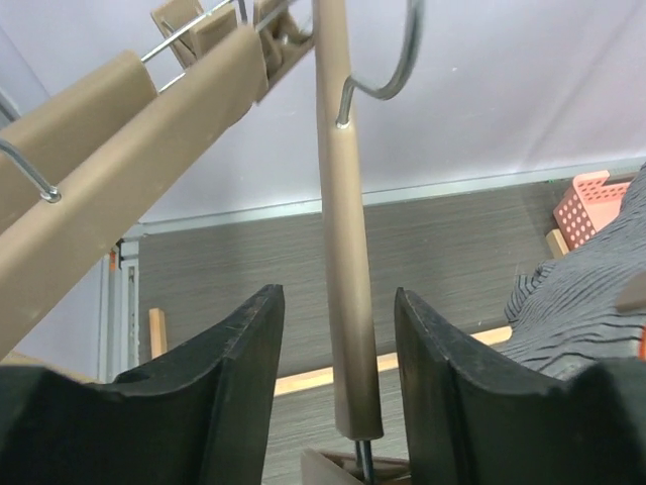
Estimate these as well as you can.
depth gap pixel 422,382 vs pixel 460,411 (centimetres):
3.0
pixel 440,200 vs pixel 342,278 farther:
pixel 440,200
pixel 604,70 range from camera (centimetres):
54.4
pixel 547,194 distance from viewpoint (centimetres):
70.7
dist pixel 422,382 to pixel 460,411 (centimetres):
3.1
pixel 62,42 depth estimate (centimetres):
40.3
